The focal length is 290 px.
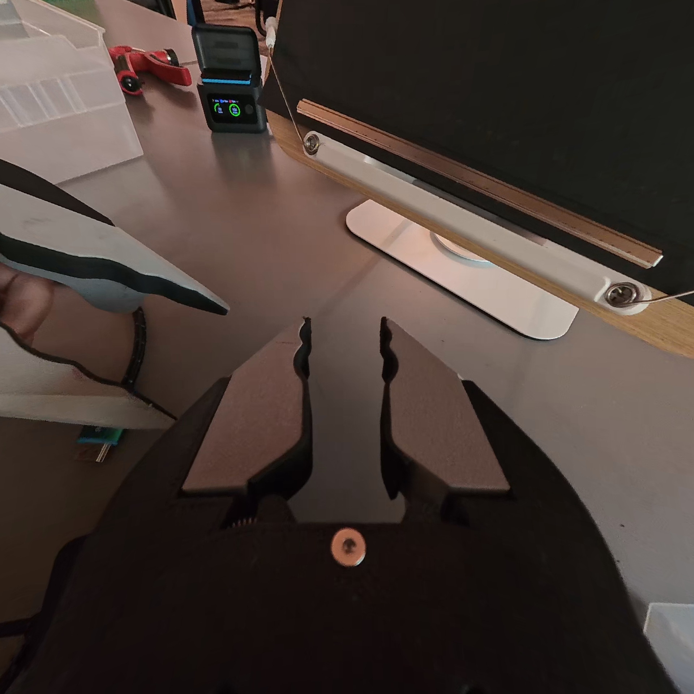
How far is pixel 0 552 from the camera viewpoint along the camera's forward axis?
5.37 inches

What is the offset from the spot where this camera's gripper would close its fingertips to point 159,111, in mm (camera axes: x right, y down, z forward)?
(-265, -321, 260)

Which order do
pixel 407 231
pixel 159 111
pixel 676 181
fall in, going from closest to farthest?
pixel 676 181 → pixel 407 231 → pixel 159 111

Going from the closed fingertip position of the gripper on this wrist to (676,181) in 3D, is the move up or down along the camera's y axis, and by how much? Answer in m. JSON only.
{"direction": "up", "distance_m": 0.053}

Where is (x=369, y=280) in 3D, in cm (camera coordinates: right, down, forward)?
(2.0, -5.8, 25.5)

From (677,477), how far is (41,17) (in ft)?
2.24

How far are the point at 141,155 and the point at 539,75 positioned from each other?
0.40 meters

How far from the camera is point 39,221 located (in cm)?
12.5

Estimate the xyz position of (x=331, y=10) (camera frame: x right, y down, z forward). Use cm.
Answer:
(-0.9, -19.5, 16.9)

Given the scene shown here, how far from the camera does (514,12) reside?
0.430 ft

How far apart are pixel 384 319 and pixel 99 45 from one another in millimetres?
368

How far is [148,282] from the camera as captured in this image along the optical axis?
14.5cm

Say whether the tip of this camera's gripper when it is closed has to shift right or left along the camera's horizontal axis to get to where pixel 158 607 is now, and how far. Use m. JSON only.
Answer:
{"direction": "left", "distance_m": 0.027}

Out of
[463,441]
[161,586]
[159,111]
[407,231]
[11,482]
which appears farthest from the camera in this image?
[159,111]

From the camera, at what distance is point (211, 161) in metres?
0.35

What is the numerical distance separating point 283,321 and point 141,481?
167 millimetres

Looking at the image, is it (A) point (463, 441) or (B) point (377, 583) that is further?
(A) point (463, 441)

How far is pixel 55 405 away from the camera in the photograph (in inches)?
4.24

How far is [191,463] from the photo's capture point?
6.7cm

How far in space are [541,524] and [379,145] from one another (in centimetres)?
19.1

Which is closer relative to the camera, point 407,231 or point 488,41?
point 488,41

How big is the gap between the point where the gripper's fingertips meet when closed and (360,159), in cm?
9.9

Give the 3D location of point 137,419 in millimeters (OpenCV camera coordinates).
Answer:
(-89, 31, 124)

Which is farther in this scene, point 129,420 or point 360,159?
point 360,159

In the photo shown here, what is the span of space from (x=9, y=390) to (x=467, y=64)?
0.779 feet

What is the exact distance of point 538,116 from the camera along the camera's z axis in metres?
0.14

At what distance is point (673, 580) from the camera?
0.15m
